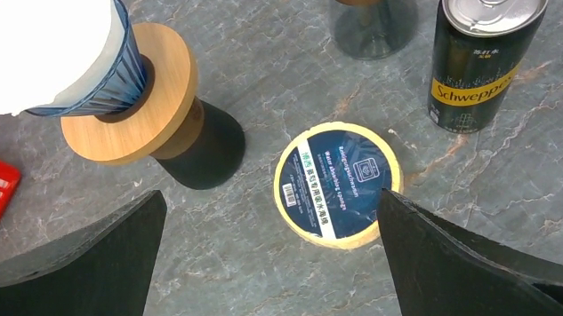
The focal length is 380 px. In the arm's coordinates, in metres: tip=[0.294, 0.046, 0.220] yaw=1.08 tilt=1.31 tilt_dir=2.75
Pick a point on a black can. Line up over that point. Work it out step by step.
Black can: pixel (492, 3)
Spot straight below the gripper: (357, 264)
Offset right in the picture ≈ 0.110 m
Offset up in the picture ≈ 0.118 m
Picture right, in the arm's axes = (cos(yaw), sin(yaw)) = (cos(1.08), sin(1.08)) = (0.471, 0.882)
Picture up, in the arm's axes = (-sin(yaw), cos(yaw)) = (-0.882, 0.471)
Move = offset right * picture right + offset up * picture up = 0.110 * (0.471, 0.882) + 0.118 * (-0.882, 0.471) = (-0.052, 0.153) m
Goal = tip + move = (0.294, 0.046) + (-0.052, 0.153) = (0.242, 0.199) m
Length of the move = sqrt((-0.052)^2 + 0.153^2) = 0.162 m
Lined up before moving (within 0.02 m)? 0.162 >= 0.02, so no
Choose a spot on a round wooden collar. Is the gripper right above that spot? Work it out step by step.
Round wooden collar: pixel (115, 143)
Spot straight below the gripper: (357, 264)
Offset right in the picture ≈ -0.143 m
Offset up in the picture ≈ 0.077 m
Picture right, in the arm's axes = (cos(yaw), sin(yaw)) = (cos(1.08), sin(1.08)) = (0.471, 0.882)
Picture up, in the arm's axes = (-sin(yaw), cos(yaw)) = (-0.882, 0.471)
Move = offset right * picture right + offset up * picture up = -0.143 * (0.471, 0.882) + 0.077 * (-0.882, 0.471) = (-0.135, -0.090) m
Goal = tip + move = (0.294, 0.046) + (-0.135, -0.090) = (0.159, -0.044) m
Length of the move = sqrt((-0.135)^2 + (-0.090)^2) = 0.162 m
Lined up (within 0.02 m)? 0.162 >= 0.02, so no
